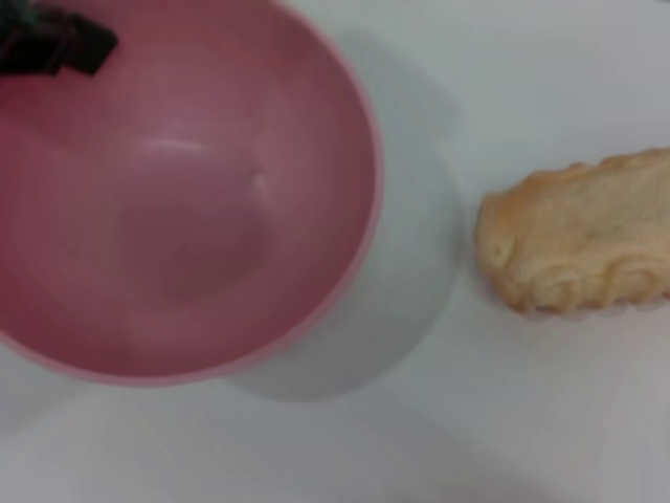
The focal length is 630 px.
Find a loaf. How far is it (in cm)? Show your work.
Location: (576, 238)
Edges: (568, 168), (586, 307)
Span in the image = √((586 − 568)² + (307 − 168)²) = 140 px
Real span ≈ 5.5 cm
Distance from the camera = focal length × real span ÷ span in the image = 630 × 5.5 ÷ 140 = 24.8 cm
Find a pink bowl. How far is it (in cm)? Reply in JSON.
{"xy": [192, 189], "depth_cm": 28.5}
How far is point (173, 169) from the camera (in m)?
0.286
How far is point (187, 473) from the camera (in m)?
0.242
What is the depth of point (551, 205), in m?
0.236
